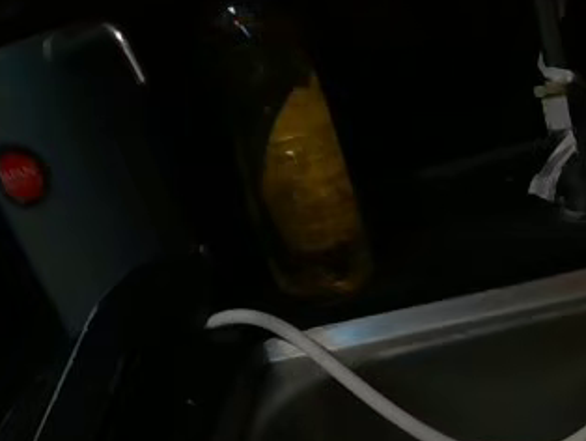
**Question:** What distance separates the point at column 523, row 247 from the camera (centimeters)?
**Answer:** 55.7 cm

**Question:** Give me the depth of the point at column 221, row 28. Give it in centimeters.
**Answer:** 53.0 cm

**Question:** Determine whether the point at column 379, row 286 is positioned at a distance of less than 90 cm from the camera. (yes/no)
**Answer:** yes

